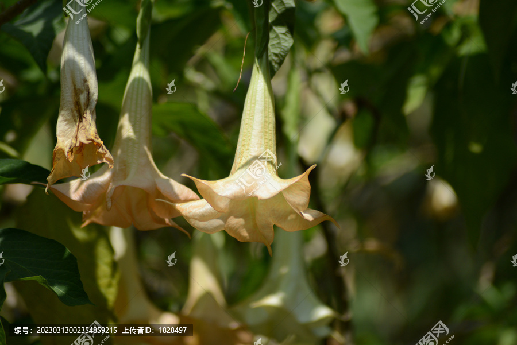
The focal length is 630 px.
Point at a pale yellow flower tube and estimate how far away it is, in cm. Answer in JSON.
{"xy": [254, 178], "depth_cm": 64.7}
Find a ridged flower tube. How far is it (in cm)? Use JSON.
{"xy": [128, 168], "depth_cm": 69.2}
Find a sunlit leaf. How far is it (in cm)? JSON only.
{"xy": [193, 131], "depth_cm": 85.2}
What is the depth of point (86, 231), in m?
0.768
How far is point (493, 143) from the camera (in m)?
0.918
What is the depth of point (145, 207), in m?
0.718
